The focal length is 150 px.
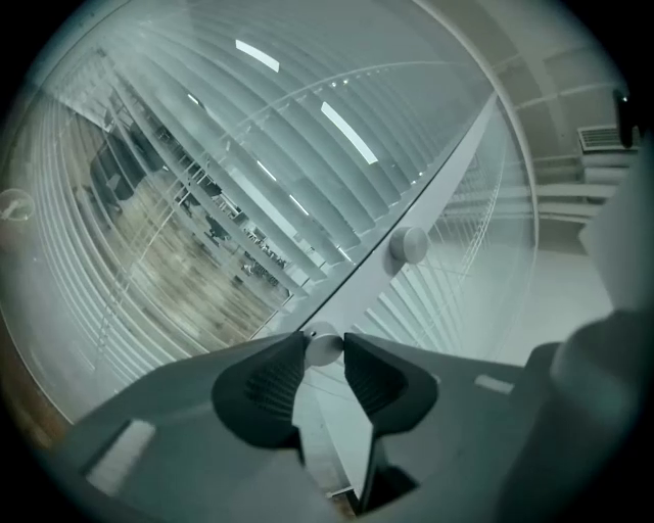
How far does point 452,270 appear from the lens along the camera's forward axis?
0.21 m

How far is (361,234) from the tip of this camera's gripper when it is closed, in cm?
8.7

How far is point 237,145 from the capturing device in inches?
3.89

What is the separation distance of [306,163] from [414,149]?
5.27 inches

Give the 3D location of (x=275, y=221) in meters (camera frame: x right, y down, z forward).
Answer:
(-0.042, -0.032, 0.119)

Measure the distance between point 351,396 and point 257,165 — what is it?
311 mm

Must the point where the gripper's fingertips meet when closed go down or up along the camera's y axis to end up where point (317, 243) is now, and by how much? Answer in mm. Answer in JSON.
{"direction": "up", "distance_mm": 68}

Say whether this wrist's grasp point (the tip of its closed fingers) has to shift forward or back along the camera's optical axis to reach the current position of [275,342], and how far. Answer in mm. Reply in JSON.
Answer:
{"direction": "back", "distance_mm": 28}

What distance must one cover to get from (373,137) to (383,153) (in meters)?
0.02

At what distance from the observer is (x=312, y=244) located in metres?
0.13

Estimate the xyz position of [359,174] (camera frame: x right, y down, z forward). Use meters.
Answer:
(0.030, -0.080, 0.131)

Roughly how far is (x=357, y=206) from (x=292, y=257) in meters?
0.07

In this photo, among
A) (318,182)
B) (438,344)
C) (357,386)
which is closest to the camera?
(357,386)

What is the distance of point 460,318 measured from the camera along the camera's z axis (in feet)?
0.82

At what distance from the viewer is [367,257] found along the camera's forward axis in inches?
4.59

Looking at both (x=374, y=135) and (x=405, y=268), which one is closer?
(x=374, y=135)

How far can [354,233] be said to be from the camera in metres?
0.14

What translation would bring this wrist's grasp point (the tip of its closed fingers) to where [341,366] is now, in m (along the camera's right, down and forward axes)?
(0.011, 0.081, 0.062)

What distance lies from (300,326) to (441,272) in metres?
0.22

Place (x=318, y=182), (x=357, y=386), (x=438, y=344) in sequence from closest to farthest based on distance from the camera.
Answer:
1. (x=357, y=386)
2. (x=318, y=182)
3. (x=438, y=344)

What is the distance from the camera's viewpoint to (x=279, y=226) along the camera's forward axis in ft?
0.40

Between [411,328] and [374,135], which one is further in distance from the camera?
[411,328]

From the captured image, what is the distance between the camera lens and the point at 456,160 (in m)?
0.14

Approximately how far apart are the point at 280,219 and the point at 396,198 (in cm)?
11.8

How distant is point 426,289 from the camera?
196mm

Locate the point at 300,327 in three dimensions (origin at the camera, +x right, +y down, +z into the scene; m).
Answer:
(-0.022, 0.056, 0.122)

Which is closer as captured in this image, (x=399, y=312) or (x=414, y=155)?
(x=414, y=155)
